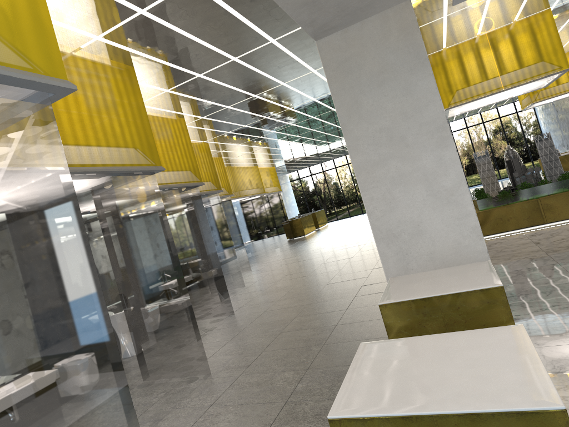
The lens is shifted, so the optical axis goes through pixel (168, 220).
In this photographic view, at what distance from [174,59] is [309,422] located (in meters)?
6.70

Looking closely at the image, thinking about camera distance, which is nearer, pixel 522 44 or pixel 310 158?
pixel 522 44

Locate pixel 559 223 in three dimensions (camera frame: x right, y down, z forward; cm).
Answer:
(1133, 9, 1378)

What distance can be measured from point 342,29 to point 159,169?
13.5 feet

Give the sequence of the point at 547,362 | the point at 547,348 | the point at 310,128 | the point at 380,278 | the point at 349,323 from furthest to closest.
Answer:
the point at 310,128 → the point at 380,278 → the point at 349,323 → the point at 547,348 → the point at 547,362

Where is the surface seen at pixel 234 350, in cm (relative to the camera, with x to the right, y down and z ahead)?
(135, 270, 986)

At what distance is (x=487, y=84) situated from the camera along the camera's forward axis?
45.7 feet

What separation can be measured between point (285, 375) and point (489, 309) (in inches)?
129

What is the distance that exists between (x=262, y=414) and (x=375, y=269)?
974cm

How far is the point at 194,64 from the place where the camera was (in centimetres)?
971

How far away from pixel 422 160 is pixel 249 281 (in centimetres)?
1242

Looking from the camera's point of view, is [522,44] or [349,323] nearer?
[349,323]

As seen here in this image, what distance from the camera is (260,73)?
11628 millimetres

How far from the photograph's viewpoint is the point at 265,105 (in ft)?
49.8

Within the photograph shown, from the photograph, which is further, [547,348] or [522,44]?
[522,44]

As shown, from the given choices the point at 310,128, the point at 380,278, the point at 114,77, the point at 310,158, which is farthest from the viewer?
the point at 310,158

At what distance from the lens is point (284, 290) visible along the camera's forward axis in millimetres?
15411

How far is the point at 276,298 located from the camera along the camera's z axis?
14402 millimetres

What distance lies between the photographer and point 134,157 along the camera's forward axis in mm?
8186

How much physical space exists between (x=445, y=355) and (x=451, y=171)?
5.28 metres

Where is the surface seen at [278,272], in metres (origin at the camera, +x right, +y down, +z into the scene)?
(4.68, 2.20, 20.32)

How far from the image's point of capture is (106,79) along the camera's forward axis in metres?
8.07

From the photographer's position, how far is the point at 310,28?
26.1ft
